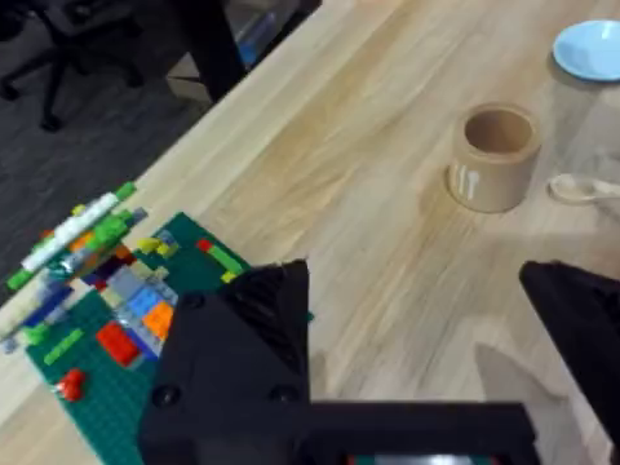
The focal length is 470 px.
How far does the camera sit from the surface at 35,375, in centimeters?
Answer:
34.8cm.
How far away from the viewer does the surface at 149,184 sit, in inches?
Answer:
17.3in.
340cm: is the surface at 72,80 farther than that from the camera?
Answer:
Nope.
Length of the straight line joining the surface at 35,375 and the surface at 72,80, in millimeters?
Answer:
2149mm.
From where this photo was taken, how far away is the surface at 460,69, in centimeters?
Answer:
44.8cm.
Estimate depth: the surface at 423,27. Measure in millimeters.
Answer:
493mm.
